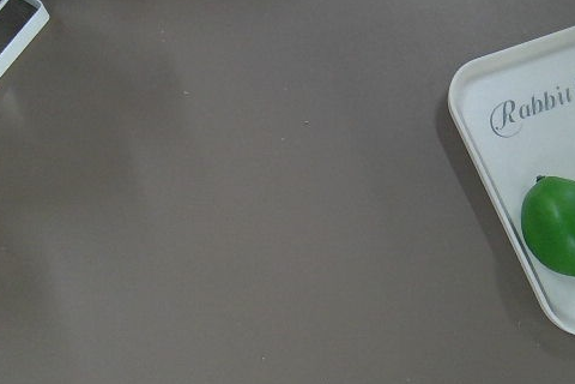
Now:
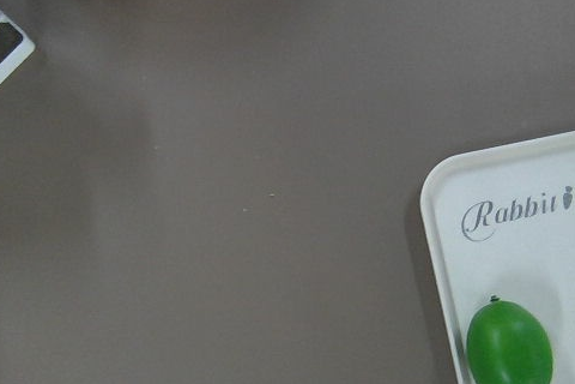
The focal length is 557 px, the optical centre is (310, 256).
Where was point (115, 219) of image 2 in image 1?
[157, 164]
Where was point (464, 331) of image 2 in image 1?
[516, 218]
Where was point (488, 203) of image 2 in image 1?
[510, 102]
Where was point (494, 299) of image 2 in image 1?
[540, 178]
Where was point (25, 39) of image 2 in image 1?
[40, 7]
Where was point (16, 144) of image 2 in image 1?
[45, 107]
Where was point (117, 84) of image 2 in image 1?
[139, 40]
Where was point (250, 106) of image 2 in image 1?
[271, 43]
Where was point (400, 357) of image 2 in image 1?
[460, 254]
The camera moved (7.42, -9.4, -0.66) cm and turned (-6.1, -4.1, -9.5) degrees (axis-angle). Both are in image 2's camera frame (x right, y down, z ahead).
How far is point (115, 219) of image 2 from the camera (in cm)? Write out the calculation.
In image 1: (157, 164)
Lens distortion: small
Without the rotation = (157, 164) rotated by (6.1, 4.1, 9.5) degrees = (218, 83)
Parallax in y = 83 - 219 = -136 px
Pixels from centre = 83 - 256 = -173 px
Depth = (focal length * move down - pixels from centre * move ahead) / parallax = (557 * (-9.4) - (-173) * (-0.66)) / (-136) = (-5235.8 - 114.18) / (-136) = -5349.98 / (-136) = 39.3 cm
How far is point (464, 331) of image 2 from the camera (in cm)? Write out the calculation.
In image 1: (516, 218)
Lens distortion: small
Without the rotation = (516, 218) rotated by (6.1, 4.1, 9.5) degrees = (573, 195)
Parallax in y = 195 - 331 = -136 px
Pixels from centre = 195 - 256 = -61 px
Depth = (focal length * move down - pixels from centre * move ahead) / parallax = (557 * (-9.4) - (-61) * (-0.66)) / (-136) = (-5235.8 - 40.26) / (-136) = -5276.06 / (-136) = 38.8 cm
